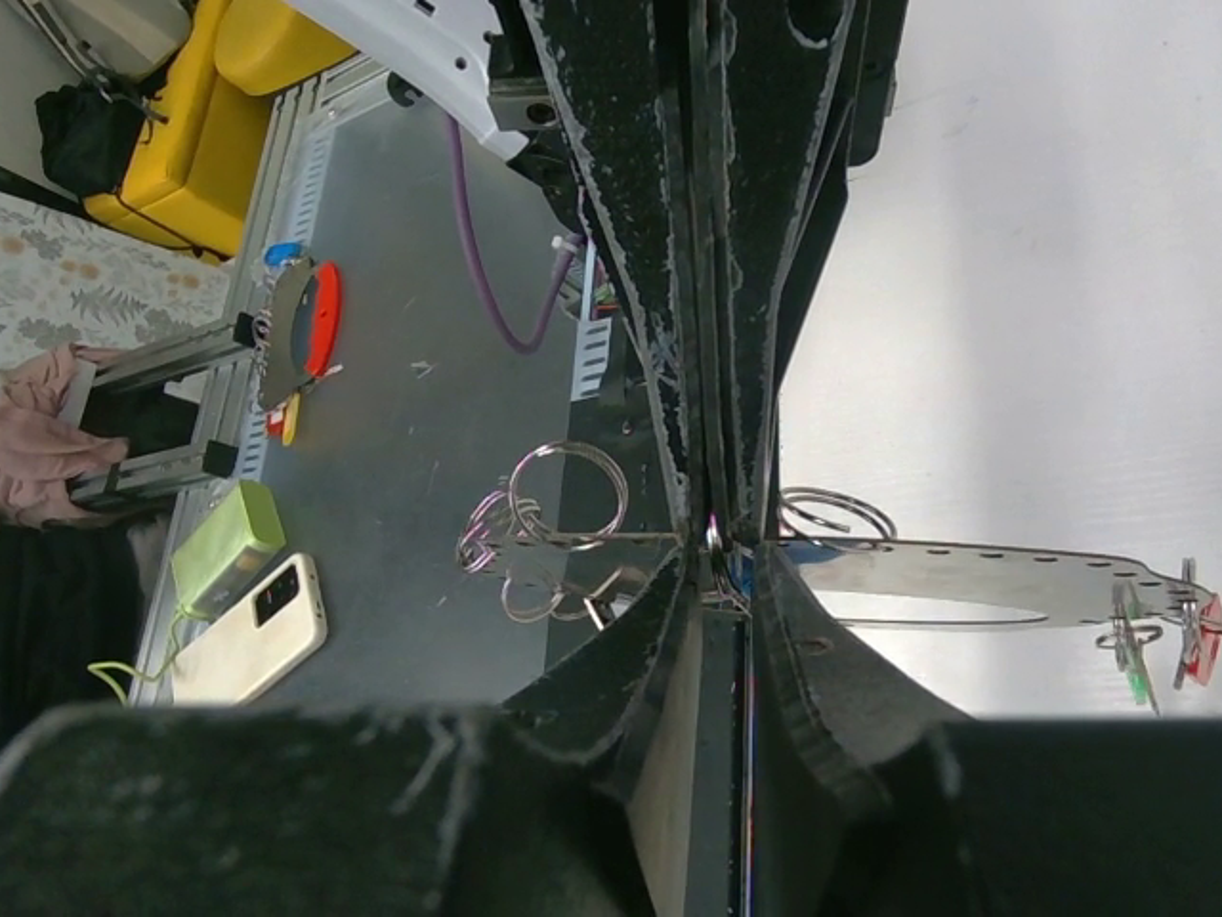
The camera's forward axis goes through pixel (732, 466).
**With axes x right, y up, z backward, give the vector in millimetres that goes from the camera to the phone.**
(-348, -124, -614)

